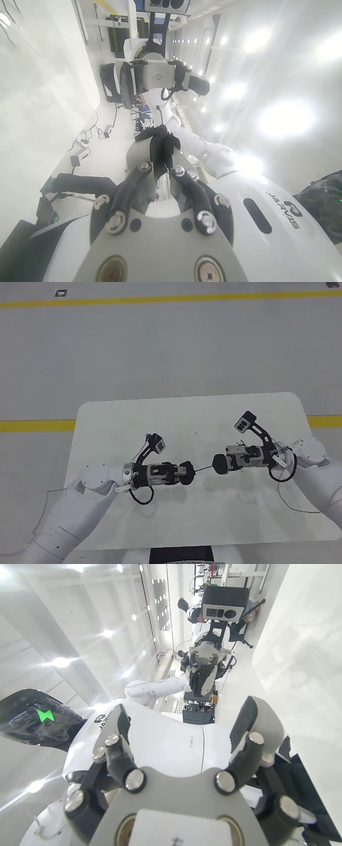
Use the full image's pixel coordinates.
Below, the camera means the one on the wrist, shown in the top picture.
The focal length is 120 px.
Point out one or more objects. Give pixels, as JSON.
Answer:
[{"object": "zip tie", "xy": [162, 144]}]

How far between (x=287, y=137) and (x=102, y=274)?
4349 mm

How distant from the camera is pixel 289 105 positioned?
9.673ft

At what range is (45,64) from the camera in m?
0.288

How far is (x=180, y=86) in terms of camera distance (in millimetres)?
212

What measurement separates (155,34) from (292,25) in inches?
185.55

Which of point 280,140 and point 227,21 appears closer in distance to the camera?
point 280,140

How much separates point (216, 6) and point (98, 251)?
23.375 ft

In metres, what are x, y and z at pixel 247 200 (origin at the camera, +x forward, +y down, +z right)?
(0.291, 0.147, 0.202)

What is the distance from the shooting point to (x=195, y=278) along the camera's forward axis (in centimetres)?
4.3

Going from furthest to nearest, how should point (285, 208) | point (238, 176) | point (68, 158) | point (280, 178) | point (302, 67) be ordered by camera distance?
point (280, 178), point (302, 67), point (68, 158), point (238, 176), point (285, 208)

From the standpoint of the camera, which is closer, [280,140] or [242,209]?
[242,209]

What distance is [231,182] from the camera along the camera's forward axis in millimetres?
346

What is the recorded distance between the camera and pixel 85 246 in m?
0.257

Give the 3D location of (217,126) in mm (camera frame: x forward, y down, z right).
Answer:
(4932, -574, 2183)

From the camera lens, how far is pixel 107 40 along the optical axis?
239.1cm

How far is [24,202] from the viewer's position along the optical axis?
0.765 feet

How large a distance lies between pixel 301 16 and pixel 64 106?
4.931m
